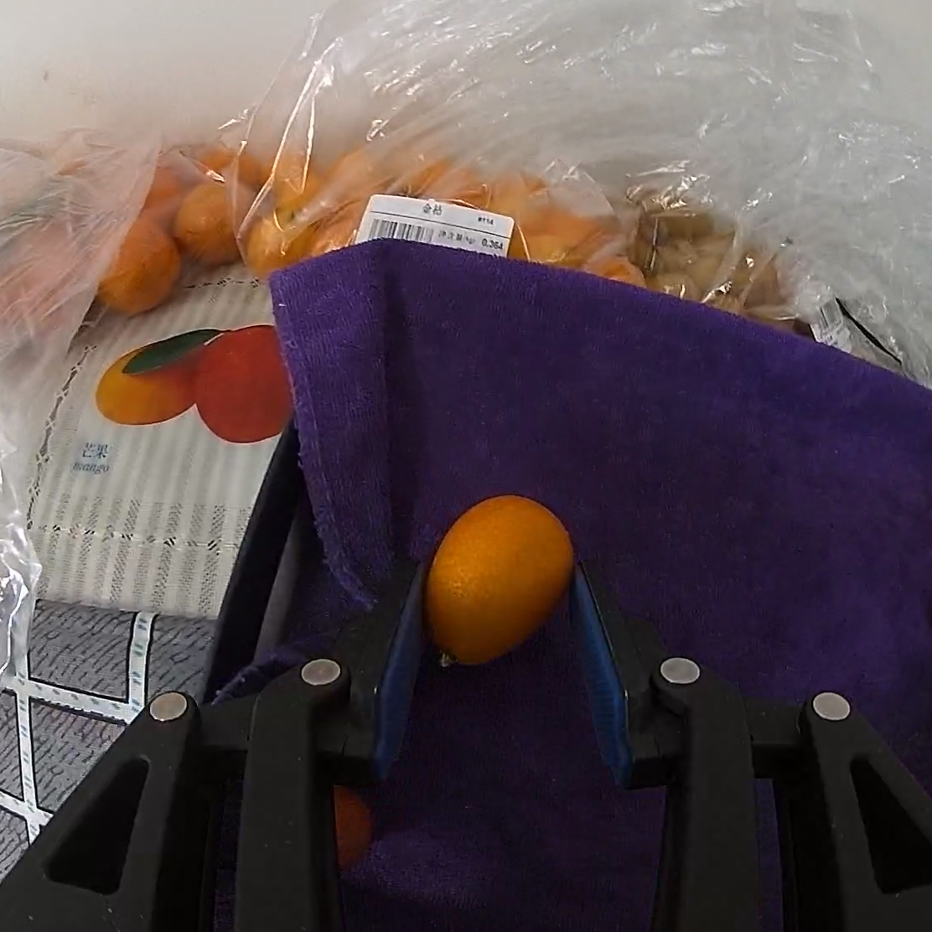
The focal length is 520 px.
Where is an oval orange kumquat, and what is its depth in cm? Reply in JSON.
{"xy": [499, 588], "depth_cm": 10.4}
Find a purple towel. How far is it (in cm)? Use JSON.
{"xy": [675, 432], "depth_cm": 17.1}
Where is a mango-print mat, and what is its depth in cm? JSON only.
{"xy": [172, 398], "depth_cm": 15.5}
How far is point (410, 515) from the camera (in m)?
0.14
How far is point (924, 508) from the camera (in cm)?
17.4
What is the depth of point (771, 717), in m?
0.07
